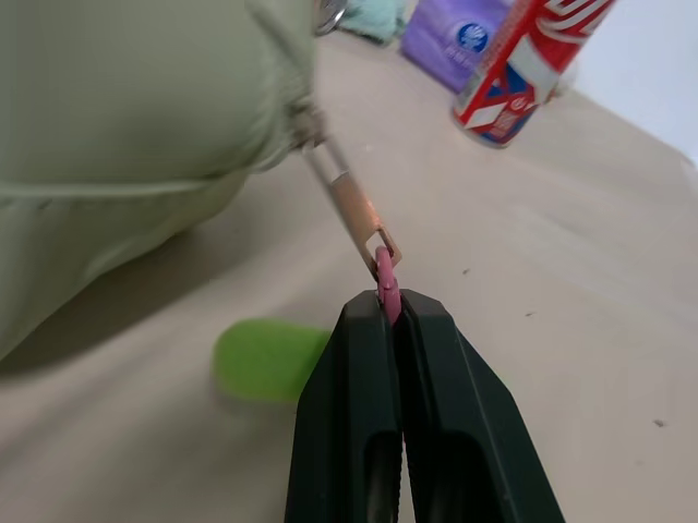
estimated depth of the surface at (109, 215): 9.7cm.
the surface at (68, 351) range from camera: 12.7cm.
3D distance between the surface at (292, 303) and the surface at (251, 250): 2.9cm.
